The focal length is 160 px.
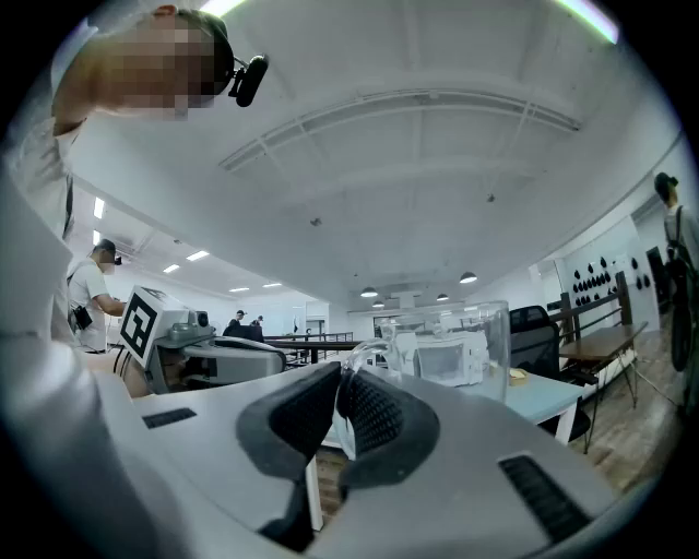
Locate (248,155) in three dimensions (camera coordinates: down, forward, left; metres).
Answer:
(-1.628, 1.668, 1.325)

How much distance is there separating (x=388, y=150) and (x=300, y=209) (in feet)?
6.306

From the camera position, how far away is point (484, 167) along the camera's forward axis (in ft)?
6.763

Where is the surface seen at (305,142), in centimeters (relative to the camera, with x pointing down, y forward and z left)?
(-188.8, 185.2, 60.5)

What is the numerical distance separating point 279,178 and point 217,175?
939 mm

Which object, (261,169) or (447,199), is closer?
(261,169)

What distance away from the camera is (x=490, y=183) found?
7.744 ft

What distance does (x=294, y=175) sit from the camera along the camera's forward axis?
234.4 cm

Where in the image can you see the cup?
(481, 349)

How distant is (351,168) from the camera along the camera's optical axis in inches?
92.78

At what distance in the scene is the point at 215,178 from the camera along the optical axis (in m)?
1.702

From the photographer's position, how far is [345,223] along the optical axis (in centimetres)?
363.1

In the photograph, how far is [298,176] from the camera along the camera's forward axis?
2.372 metres

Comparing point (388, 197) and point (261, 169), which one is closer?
point (261, 169)

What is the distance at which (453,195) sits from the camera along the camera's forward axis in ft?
9.222

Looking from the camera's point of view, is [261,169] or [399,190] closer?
[261,169]

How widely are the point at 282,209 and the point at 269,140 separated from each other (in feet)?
4.903

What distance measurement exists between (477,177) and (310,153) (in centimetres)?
294.5
